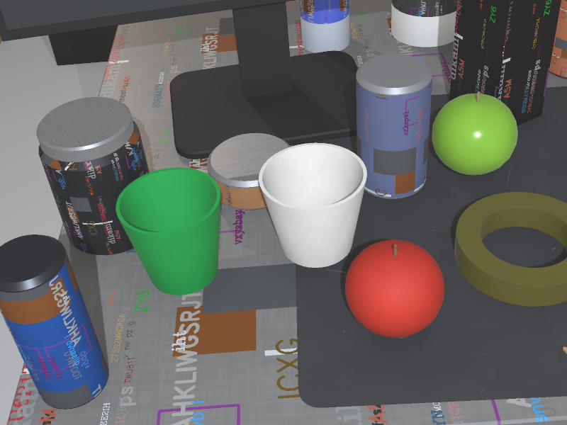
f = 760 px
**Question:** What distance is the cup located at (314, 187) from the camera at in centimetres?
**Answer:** I'd say 68.6 centimeters.

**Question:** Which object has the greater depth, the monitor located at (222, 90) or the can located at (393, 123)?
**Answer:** The monitor, it's more distant.

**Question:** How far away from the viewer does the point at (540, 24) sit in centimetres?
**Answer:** I'd estimate 72.5 centimeters.

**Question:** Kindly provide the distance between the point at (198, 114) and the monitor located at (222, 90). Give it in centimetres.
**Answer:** roughly 5.3 centimeters

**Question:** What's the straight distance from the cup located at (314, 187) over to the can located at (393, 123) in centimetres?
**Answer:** The distance is about 9.0 centimeters.

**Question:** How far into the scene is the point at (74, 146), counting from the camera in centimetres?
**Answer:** Depth: 61.4 centimeters.

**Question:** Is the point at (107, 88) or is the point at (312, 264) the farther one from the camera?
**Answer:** The point at (107, 88) is further away.

